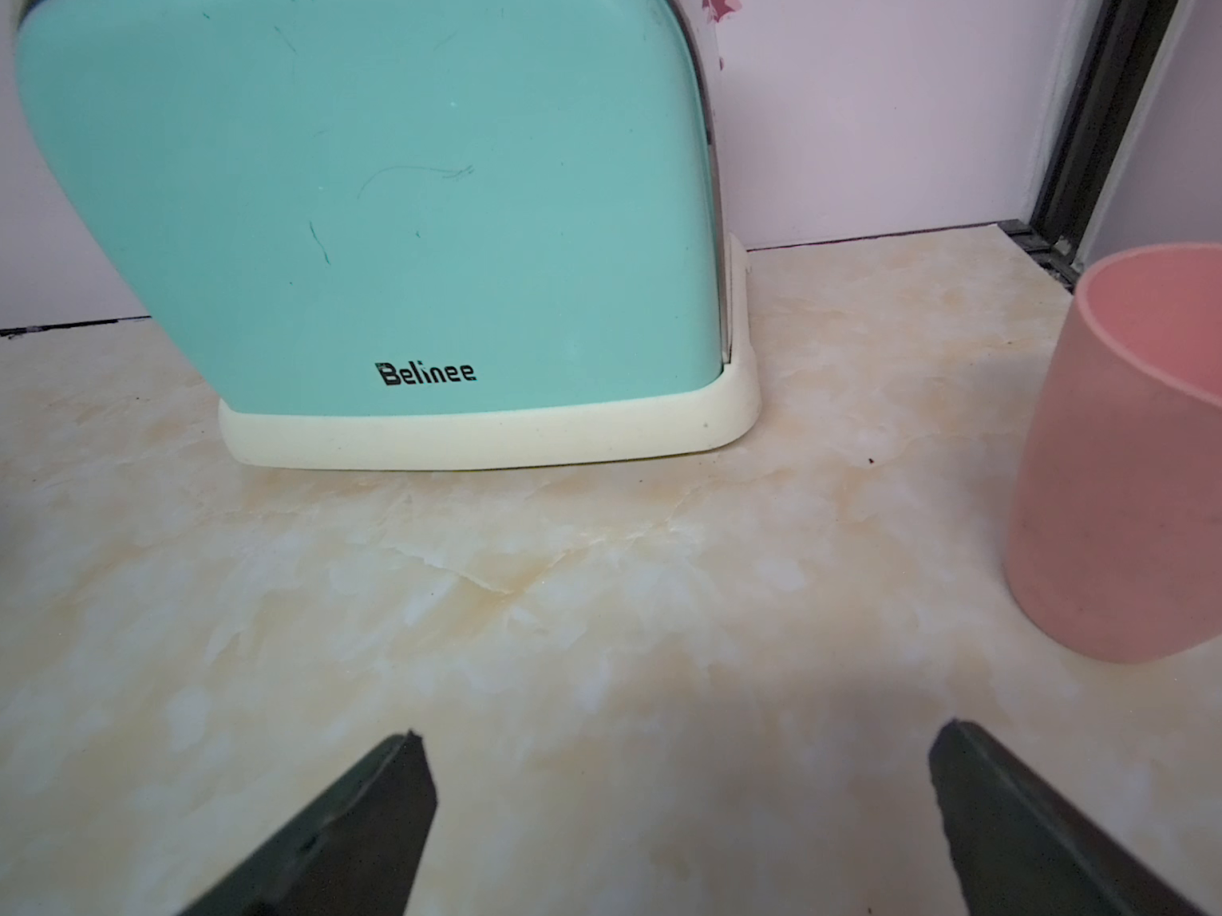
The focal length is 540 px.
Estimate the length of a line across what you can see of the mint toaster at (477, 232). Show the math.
Actual span ≈ 25.1 cm
Opposite edges: (91, 232), (725, 232)
Span in pixels = 725 − 91 = 634 px
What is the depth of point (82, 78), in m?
0.177
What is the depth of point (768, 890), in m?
0.148
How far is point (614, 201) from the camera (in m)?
0.189
